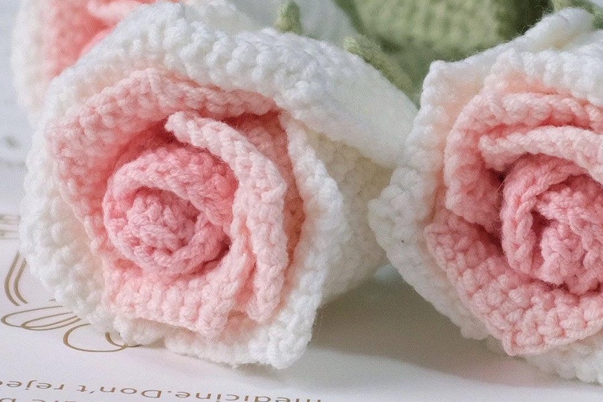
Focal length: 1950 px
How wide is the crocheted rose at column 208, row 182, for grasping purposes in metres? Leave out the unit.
0.055
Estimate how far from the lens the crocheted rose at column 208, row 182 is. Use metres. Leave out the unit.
0.280
